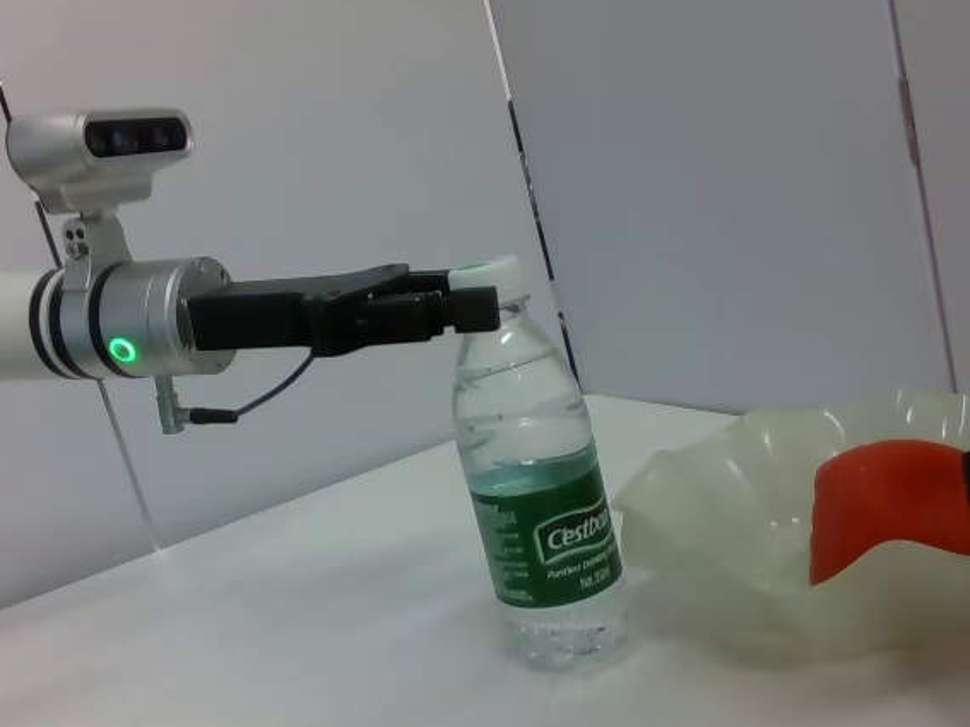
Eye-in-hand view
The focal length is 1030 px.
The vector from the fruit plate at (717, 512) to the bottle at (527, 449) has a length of 140 mm.
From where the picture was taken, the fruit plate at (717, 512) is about 527 mm away.
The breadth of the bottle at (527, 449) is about 57 mm.
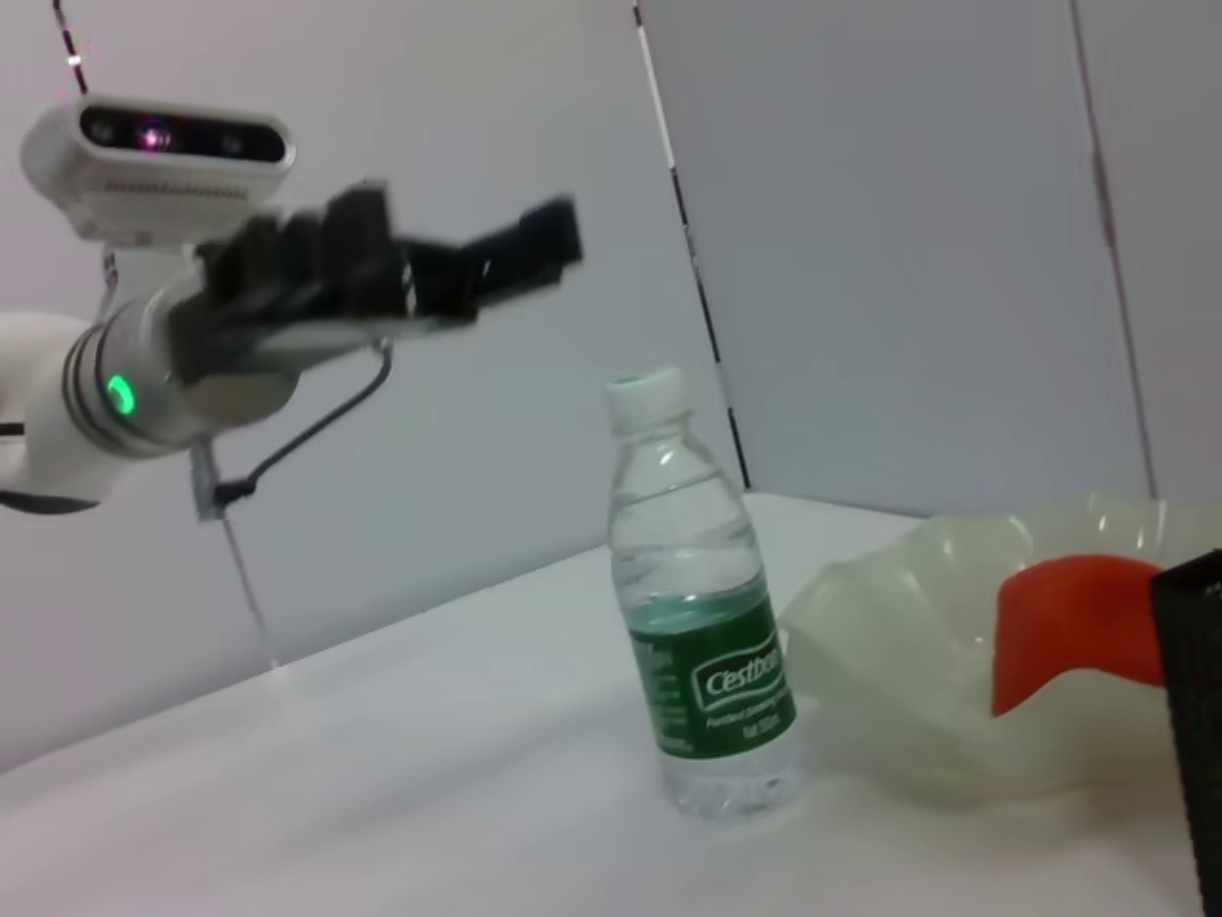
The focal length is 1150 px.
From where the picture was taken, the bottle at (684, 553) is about 442 mm away.
